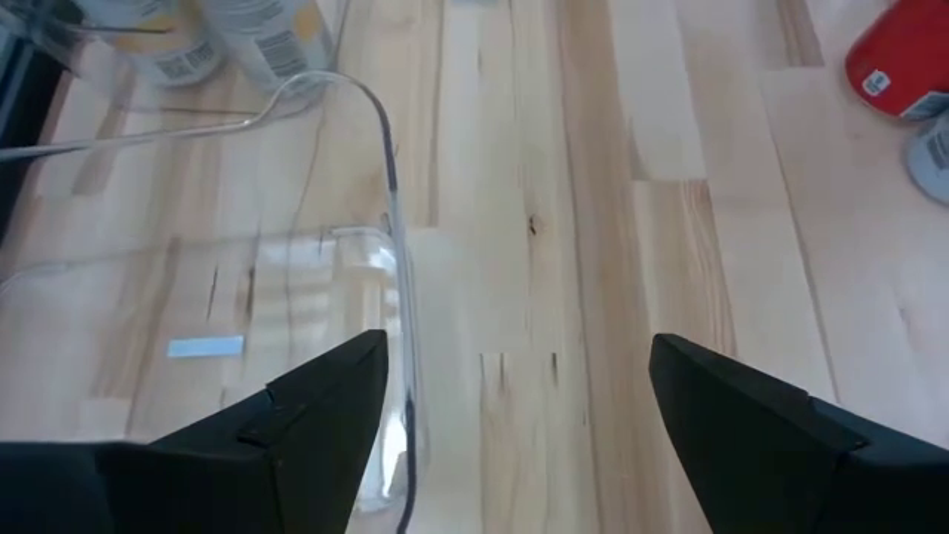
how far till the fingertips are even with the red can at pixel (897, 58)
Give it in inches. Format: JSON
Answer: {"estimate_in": 7.3}
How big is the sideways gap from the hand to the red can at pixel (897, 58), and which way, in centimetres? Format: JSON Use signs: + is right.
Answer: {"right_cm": 21.6}
